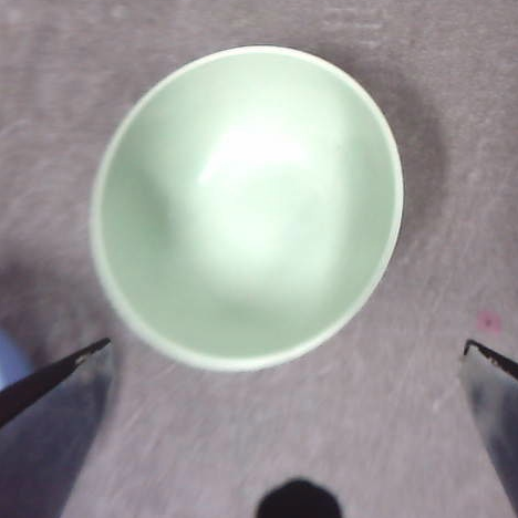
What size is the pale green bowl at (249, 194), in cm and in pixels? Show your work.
Real size ≈ 13.8 cm
Edge pixels: (246, 48), (246, 369)
Size in the image = 369 − 48 = 321 px
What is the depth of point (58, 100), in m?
0.30
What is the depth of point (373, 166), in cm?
21.5
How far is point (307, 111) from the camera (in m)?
0.24
